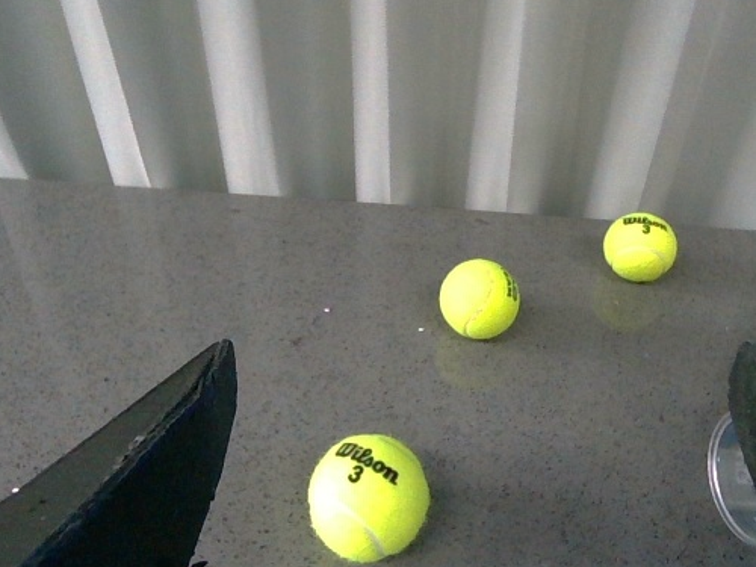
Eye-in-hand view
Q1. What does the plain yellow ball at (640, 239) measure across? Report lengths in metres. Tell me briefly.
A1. Approximately 0.068 metres.

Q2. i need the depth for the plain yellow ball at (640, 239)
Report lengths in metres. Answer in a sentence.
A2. It's about 0.579 metres away.

